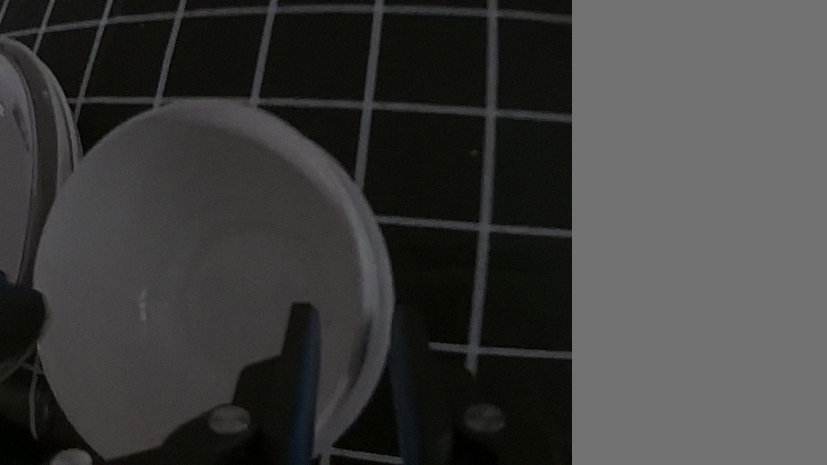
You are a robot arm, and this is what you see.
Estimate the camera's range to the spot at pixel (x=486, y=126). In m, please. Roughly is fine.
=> That's 0.20 meters.
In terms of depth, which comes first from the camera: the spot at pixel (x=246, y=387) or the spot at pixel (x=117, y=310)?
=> the spot at pixel (x=246, y=387)
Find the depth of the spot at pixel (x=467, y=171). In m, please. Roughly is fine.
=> 0.20 meters or so.
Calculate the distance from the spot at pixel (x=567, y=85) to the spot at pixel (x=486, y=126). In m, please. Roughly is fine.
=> About 0.04 meters apart.
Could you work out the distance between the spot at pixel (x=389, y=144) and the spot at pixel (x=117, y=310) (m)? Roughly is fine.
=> About 0.12 meters.
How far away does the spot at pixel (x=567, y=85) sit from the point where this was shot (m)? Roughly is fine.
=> I'd say 0.19 meters.
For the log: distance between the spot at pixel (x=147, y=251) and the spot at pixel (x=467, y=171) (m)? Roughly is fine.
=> Roughly 0.12 meters.
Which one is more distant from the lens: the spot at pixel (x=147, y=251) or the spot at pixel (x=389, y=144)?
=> Looks like the spot at pixel (x=389, y=144).
